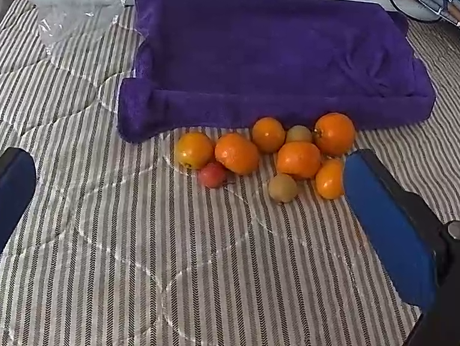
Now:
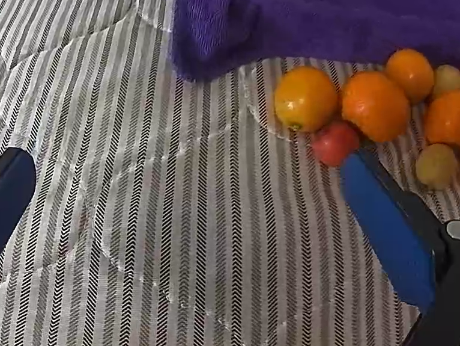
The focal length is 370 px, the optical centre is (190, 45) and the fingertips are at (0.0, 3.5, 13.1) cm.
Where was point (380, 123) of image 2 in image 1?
[239, 163]
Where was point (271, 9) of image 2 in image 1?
[177, 100]
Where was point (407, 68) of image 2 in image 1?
[264, 130]
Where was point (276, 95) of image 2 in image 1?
[177, 149]
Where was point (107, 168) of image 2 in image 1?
[81, 190]
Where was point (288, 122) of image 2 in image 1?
[183, 164]
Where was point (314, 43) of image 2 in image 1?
[208, 118]
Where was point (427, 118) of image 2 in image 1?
[277, 158]
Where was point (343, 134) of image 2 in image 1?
[215, 169]
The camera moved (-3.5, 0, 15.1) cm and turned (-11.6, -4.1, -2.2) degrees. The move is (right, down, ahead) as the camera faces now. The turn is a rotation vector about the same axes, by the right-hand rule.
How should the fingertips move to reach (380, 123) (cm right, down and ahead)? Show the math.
Same point in image 1: (239, 163)
Lens distortion: too large to triangulate
Depth by eye ≈ 16.2 cm
Right of the camera ≈ 9.4 cm
Down from the camera ≈ 3.8 cm
Offset = (right, down, depth) − fingertips = (9.4, 3.8, 16.2) − (0.0, 3.5, 13.1) = (9.4, 0.3, 3.1) cm
Would the fingertips close on that exact spot? no
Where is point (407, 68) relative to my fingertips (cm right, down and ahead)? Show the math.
Same point in image 1: (264, 130)
Lens distortion: too large to triangulate
Depth by eye ≈ 18.9 cm
Right of the camera ≈ 12.7 cm
Down from the camera ≈ 1.4 cm
Offset = (right, down, depth) − fingertips = (12.7, 1.4, 18.9) − (0.0, 3.5, 13.1) = (12.7, -2.1, 5.8) cm
Would the fingertips close on that exact spot? no
